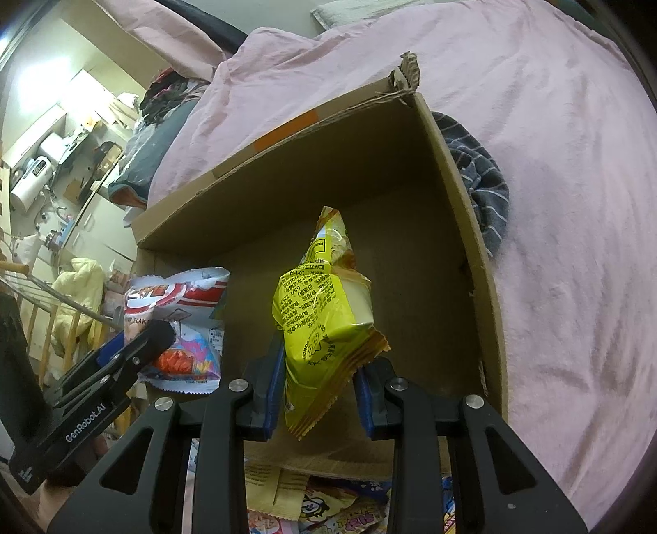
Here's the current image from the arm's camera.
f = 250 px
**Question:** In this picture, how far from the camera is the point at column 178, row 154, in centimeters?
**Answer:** Maybe 44.9cm.

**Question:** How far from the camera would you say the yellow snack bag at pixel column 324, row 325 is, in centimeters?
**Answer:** The camera is 8.7cm from the yellow snack bag at pixel column 324, row 325.

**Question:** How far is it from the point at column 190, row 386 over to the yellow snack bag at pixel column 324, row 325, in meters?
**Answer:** Estimated: 0.132m.

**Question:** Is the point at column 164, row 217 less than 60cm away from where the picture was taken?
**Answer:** Yes.

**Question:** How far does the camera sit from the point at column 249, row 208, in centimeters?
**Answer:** I'd estimate 19.6cm.

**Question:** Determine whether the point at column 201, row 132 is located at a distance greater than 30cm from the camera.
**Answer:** Yes.

